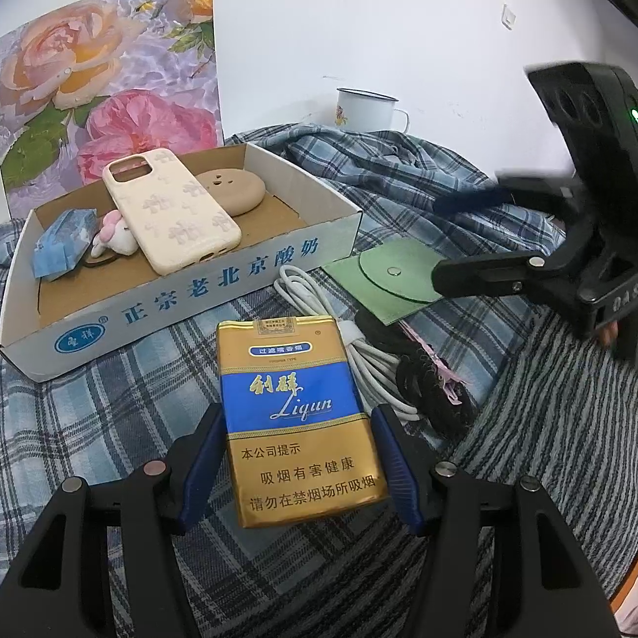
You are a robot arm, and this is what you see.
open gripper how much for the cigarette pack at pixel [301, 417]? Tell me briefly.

About 5.0 cm across.

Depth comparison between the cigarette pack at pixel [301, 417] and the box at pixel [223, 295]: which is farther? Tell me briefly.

The box, by depth.

